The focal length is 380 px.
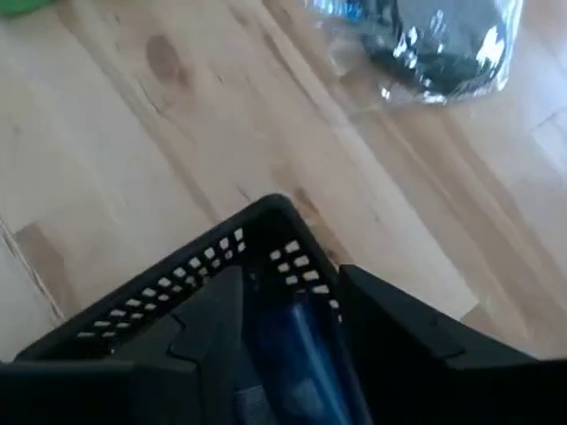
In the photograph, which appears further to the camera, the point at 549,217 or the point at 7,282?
the point at 549,217

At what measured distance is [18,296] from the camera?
17.5 cm

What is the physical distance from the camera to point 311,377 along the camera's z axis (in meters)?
0.155

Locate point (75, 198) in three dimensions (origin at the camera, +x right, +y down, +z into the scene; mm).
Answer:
(-105, -7, 186)

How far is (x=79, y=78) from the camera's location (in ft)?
0.644

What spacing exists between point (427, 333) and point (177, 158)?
0.526 feet

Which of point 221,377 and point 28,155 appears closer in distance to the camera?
point 221,377

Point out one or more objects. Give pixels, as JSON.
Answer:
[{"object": "dark blue tube", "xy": [294, 350]}]

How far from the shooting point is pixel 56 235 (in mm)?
182

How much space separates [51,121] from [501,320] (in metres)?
0.259

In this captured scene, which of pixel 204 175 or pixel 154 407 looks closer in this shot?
pixel 154 407

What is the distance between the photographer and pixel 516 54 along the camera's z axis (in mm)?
240

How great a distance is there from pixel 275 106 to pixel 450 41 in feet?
0.344

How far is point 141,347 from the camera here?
2.34 inches

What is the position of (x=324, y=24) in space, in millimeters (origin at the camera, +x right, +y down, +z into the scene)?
(23, -109, 223)

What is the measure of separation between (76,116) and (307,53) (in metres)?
0.131

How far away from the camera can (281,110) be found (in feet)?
0.691

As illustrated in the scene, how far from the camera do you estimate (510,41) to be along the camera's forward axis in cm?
24.1
